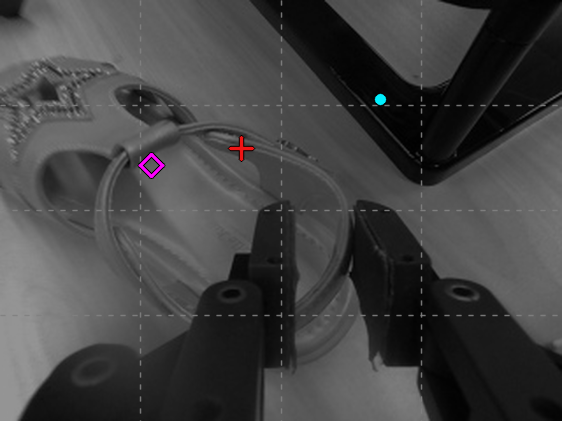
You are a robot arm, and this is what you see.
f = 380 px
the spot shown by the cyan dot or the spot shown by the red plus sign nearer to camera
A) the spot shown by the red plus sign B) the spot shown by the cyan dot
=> A
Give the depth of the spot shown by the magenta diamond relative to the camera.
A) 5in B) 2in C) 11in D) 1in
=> A
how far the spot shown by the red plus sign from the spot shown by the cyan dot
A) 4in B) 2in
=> A
